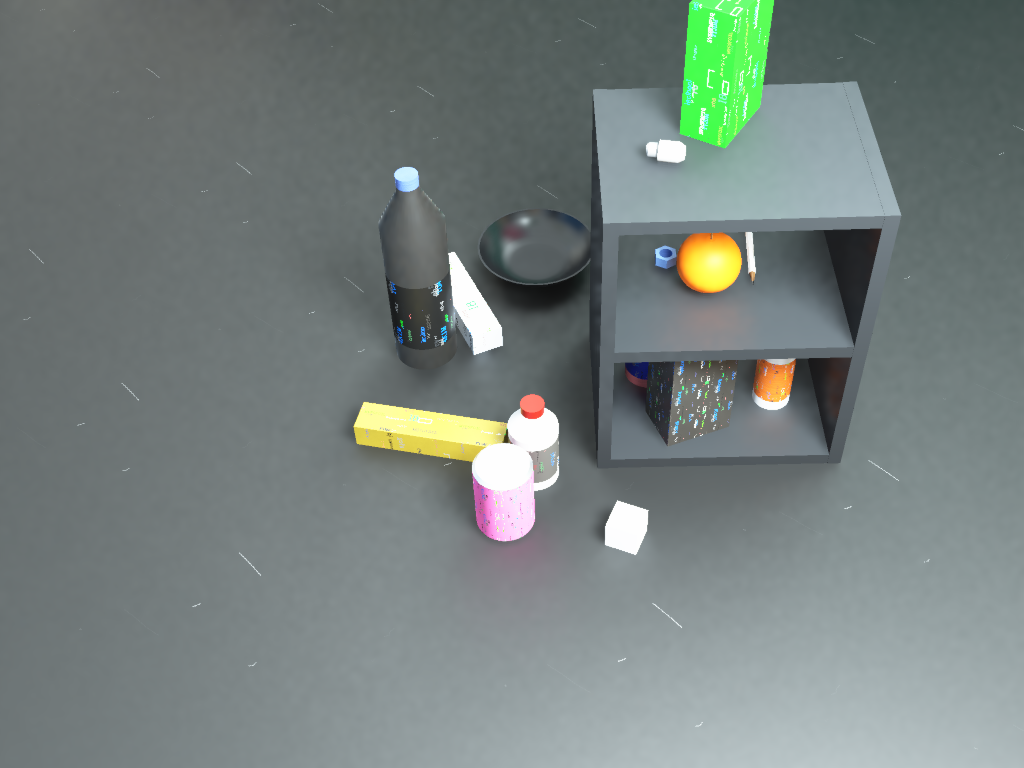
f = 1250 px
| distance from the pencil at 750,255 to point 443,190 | 2.1 feet |
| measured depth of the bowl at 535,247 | 6.4 feet |
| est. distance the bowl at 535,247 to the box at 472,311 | 0.7 feet |
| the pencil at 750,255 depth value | 5.2 feet |
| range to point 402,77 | 7.5 feet |
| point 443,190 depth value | 6.7 feet |
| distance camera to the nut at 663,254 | 5.2 feet |
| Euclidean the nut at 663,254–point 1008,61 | 3.4 feet |
